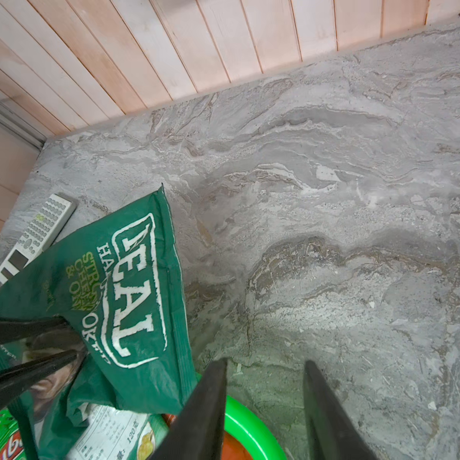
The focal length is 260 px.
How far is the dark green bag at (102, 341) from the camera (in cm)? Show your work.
Physical size ≈ 16.8 cm
Edges: (61, 240), (130, 410)
Size in the image = √((130 - 61)² + (410 - 240)²) = 183 px
Depth = focal length × physical size / size in the image = 260 × 16.8 / 183 = 23.9 cm
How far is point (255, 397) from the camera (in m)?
0.260
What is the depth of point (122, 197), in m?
0.462
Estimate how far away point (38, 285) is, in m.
0.247
